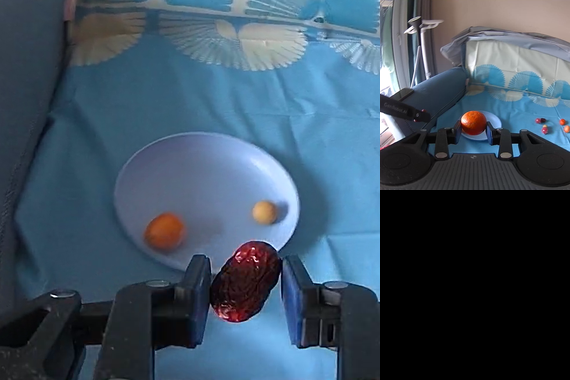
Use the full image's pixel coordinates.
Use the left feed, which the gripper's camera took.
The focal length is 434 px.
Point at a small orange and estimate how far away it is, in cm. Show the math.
Pixel: (163, 231)
Opposite edges: (150, 222), (180, 243)
Apparent size = sqrt((180 - 150)**2 + (243 - 222)**2) = 37 px
Actual size ~ 3.6 cm
Depth = focal length * actual size / apparent size = 434 * 3.6 / 37 = 42.2 cm
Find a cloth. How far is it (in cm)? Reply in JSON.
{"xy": [376, 98], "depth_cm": 70.3}
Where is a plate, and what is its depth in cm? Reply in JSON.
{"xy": [201, 156], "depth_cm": 52.5}
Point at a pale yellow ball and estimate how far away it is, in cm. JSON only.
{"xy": [264, 211], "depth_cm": 46.5}
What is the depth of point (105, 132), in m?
0.540
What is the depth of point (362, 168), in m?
0.574
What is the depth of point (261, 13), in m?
0.767
